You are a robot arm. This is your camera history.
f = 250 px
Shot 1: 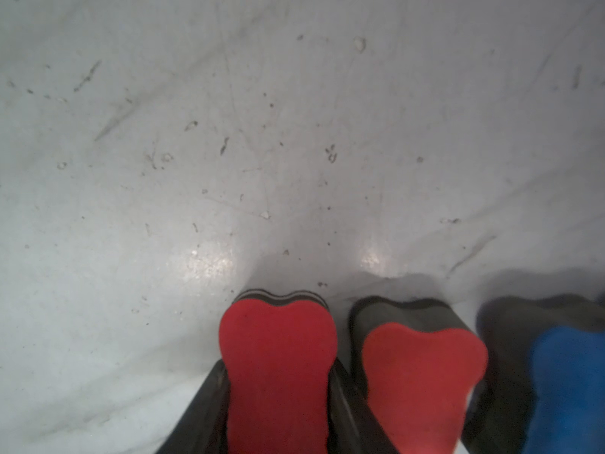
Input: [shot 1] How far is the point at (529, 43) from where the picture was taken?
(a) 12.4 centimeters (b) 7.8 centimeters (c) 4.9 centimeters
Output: b
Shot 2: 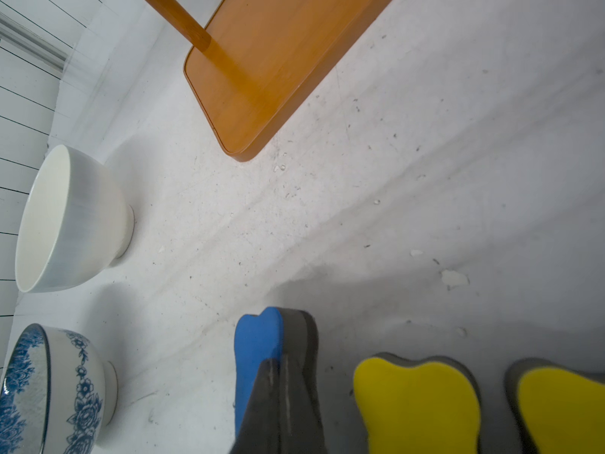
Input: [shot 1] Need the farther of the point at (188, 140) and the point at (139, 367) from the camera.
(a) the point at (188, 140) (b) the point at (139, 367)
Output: b
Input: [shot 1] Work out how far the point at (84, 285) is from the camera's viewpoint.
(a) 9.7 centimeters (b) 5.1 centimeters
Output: a
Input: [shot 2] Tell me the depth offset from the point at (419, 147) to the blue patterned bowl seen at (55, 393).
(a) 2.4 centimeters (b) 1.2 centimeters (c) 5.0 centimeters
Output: a
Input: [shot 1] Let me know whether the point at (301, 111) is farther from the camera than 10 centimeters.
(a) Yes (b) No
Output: b
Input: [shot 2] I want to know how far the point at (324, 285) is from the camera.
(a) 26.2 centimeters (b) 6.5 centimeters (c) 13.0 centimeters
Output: c
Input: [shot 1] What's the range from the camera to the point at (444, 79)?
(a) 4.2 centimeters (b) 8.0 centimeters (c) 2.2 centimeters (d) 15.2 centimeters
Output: b
